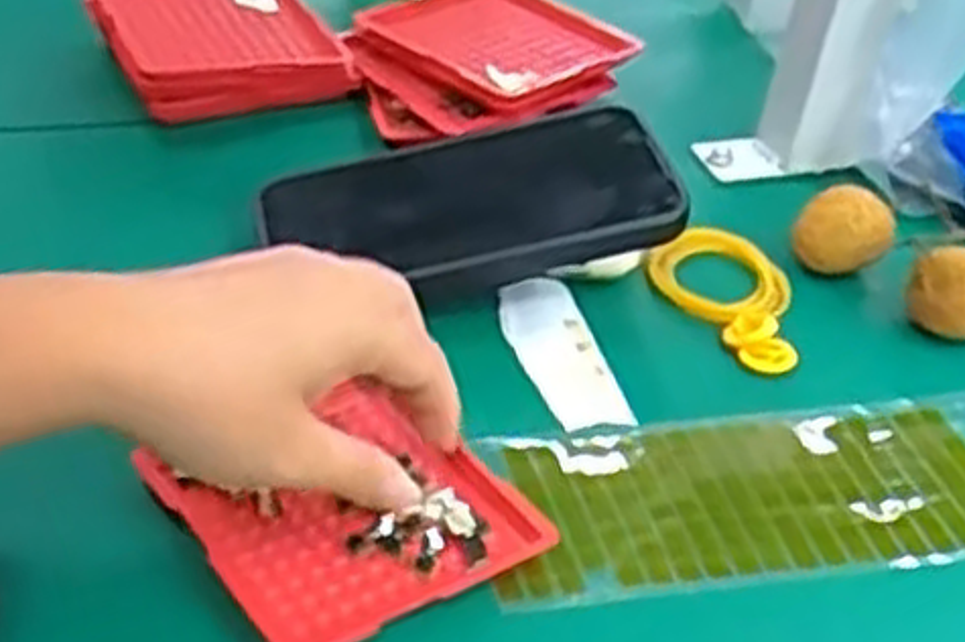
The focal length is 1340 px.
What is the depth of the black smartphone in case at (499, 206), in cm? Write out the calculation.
Edge pixels: (271, 245), (666, 157)
Physical span ≈ 15.8 cm
Span in pixels = √((666 − 271)² + (245 − 157)²) = 405 px
Depth = focal length × physical span / span in pixels = 1340 × 15.8 / 405 = 52.3 cm
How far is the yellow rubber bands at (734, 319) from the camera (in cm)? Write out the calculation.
Edge pixels: (654, 247), (794, 370)
Physical span ≈ 7.3 cm
Span in pixels = √((794 − 654)² + (370 − 247)²) = 186 px
Depth = focal length × physical span / span in pixels = 1340 × 7.3 / 186 = 52.6 cm
